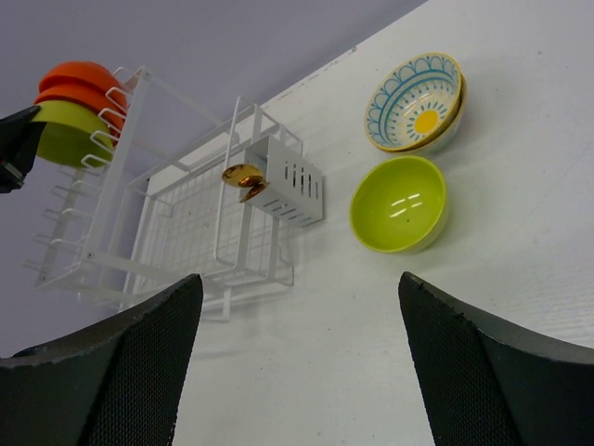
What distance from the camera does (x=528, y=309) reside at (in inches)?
12.74

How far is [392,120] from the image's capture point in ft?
1.527

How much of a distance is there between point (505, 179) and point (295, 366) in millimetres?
328

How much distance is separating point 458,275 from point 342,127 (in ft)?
0.980

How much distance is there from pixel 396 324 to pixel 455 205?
0.146 m

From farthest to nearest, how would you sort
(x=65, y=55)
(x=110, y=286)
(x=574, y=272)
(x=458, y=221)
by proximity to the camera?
(x=110, y=286), (x=65, y=55), (x=458, y=221), (x=574, y=272)

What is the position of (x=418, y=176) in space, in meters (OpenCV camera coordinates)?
(0.127, -0.059, 0.406)

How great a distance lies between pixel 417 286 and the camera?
5.04 inches

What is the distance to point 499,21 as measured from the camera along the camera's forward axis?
0.455m

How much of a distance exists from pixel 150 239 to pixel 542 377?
89.4 cm

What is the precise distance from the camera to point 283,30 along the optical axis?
62.7 cm

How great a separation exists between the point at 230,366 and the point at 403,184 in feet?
1.175

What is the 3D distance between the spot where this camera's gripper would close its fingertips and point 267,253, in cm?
42.6

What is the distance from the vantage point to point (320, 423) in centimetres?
41.3

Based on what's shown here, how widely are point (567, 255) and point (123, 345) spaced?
36.2cm

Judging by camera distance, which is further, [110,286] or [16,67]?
[110,286]

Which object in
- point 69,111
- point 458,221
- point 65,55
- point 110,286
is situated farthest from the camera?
point 110,286

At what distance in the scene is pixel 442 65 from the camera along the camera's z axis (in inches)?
16.25

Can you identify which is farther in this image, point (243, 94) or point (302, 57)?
point (243, 94)

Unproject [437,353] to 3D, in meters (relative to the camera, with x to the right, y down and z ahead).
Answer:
(0.040, 0.037, 0.108)

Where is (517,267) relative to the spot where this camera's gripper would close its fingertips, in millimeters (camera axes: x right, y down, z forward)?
(203, 18, 193)

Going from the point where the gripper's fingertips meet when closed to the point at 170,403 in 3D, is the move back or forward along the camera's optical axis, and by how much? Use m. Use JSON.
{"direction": "back", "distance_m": 0.037}

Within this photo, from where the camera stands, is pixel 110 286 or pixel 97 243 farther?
pixel 110 286

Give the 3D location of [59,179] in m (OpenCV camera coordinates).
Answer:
(-0.587, -0.117, 0.867)

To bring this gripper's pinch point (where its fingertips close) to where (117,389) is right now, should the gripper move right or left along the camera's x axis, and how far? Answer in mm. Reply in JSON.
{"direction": "left", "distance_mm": 41}

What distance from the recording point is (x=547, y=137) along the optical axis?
368mm

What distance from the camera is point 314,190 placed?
51.6 cm
